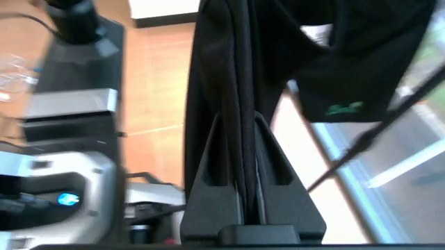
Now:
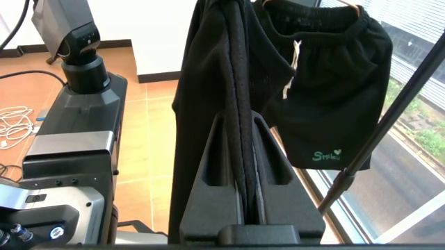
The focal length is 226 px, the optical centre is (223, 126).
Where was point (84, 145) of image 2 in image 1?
[85, 106]
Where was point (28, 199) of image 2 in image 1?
[32, 166]
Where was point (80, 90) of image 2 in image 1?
[71, 39]
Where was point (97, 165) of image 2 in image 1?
[102, 128]
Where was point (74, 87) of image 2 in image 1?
[64, 36]
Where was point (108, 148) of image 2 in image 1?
[111, 108]
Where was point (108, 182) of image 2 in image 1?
[116, 146]
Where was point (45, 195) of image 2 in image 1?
[51, 162]
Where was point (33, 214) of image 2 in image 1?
[41, 182]
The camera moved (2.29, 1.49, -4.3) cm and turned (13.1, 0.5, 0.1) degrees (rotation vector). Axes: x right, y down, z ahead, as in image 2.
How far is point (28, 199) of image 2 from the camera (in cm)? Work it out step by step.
Match in image 1: (32, 166)
Lens distortion: too large to triangulate
Estimated depth ≈ 32.2 cm
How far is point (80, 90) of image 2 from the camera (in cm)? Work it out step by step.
Match in image 1: (71, 39)
Lens distortion: small
With the camera's turn undone = (71, 39) rotated by (-13.1, -0.5, -0.1) degrees = (77, 94)
Disparity in y = 94 − 90 = 4 px, too small to triangulate
Estimated depth ≈ 46.3 cm
